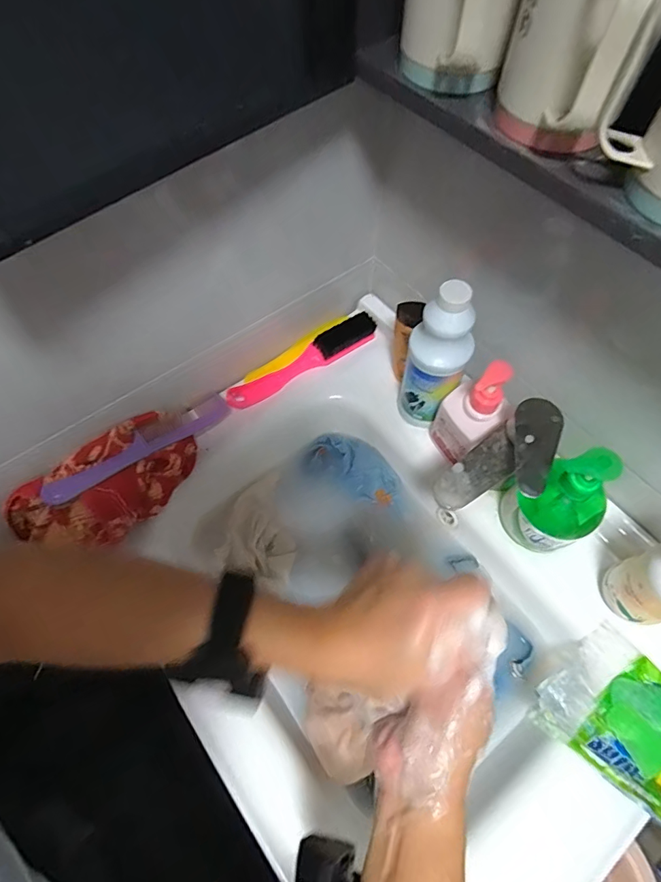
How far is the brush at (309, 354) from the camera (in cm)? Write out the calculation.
Edge pixels: (226, 403), (372, 318)
True size across the line of sight ≈ 22.2 cm
Size in the image = sqrt((372 - 226)^2 + (403 - 318)^2) = 169 px
Focal length ≈ 460 px
Depth = focal length * true size / size in the image = 460 * 22.2 / 169 = 60.4 cm
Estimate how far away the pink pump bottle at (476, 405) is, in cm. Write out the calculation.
Edge pixels: (432, 442), (513, 369)
True size across the line of sight ≈ 11.4 cm
Size in the image = sqrt((513 - 432)^2 + (442 - 369)^2) = 109 px
Depth = focal length * true size / size in the image = 460 * 11.4 / 109 = 48.1 cm
